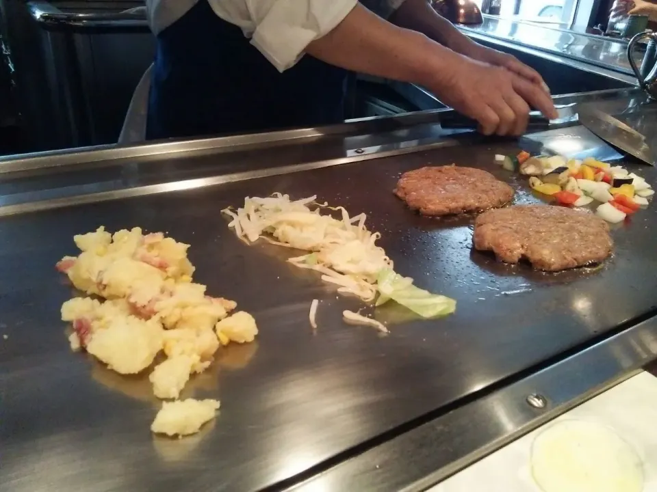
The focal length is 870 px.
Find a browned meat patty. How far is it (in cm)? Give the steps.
Location: (544, 236)
Edges: (474, 229), (612, 242)
Span in the image = √((612 − 474)² + (242 − 229)²) = 139 px
Actual span ≈ 12.5 cm
Depth = focal length × actual span / span in the image = 870 × 12.5 / 139 = 78.2 cm
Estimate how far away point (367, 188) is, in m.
0.861
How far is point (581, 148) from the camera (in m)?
1.024
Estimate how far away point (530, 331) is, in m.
0.685
